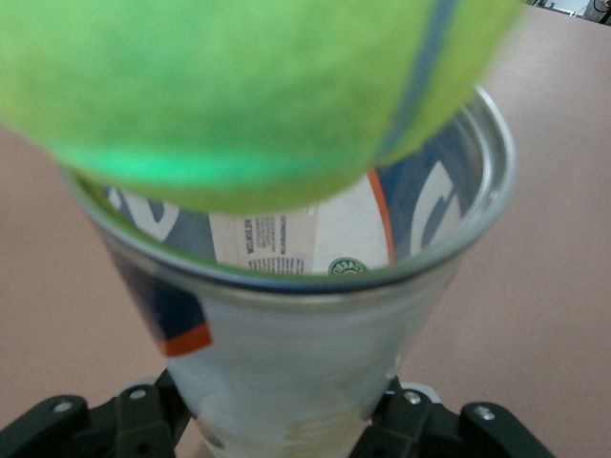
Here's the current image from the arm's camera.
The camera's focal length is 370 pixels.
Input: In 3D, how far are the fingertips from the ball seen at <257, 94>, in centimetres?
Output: Roughly 11.9 cm
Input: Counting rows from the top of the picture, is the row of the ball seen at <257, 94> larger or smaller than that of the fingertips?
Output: Smaller
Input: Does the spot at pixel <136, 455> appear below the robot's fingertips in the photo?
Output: Yes
